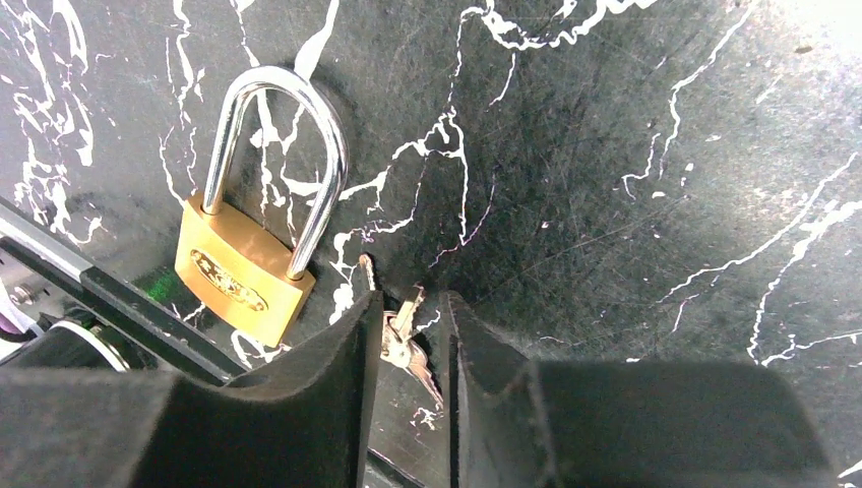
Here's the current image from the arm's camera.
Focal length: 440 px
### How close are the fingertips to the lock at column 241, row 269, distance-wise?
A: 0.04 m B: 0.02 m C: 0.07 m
C

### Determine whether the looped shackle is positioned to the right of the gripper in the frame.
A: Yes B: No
B

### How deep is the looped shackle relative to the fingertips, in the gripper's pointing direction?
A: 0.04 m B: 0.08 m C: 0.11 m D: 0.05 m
A

